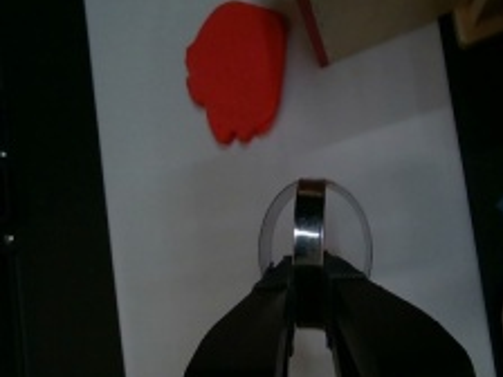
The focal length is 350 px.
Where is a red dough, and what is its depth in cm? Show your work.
Pixel: (236, 66)
Edges: (187, 72), (284, 72)
Apparent size = 284 - 187 = 97 px
True size ~ 6.9 cm
Depth = focal length * true size / apparent size = 350 * 6.9 / 97 = 24.9 cm
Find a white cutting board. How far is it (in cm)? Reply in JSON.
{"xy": [135, 279], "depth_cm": 25.2}
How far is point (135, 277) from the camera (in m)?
0.25
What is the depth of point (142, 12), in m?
0.26
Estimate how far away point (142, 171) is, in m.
0.25
